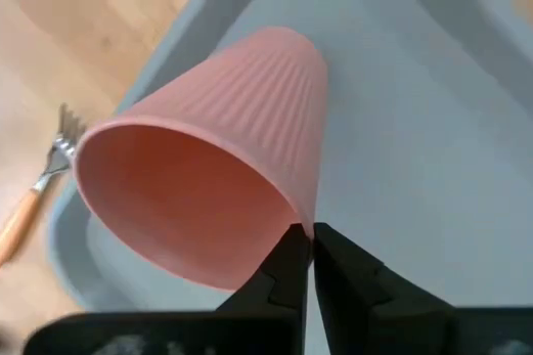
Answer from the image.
(1) How far should you strafe to line up with the fork at pixel <5, 246>?
Solution: left: 27.0 centimetres
(2) What is the forward (approach-axis) distance from the jaw tips to the fork at pixel <5, 246>?
Solution: 17.1 centimetres
(3) Which direction, up or down in its own view, must the hand go to point right at the fork at pixel <5, 246>?
Solution: down
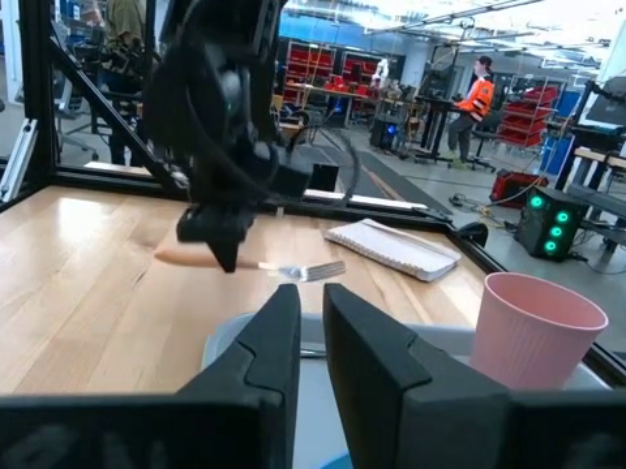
(4) How far should you strafe to line up with the fork at pixel <178, 258>?
Solution: left: 13.3 centimetres
(5) What is the forward (approach-axis) distance from the jaw tips to the fork at pixel <178, 258>?
Solution: 37.5 centimetres
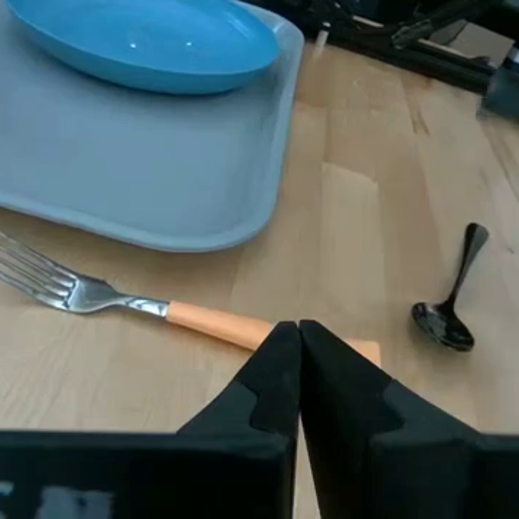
(6) How far should you strafe to line up with the plate at pixel <160, 45>?
Solution: left: 9.7 centimetres
(7) What is the forward (approach-axis) distance from the jaw tips to the plate at pixel <160, 45>?
Solution: 39.7 centimetres
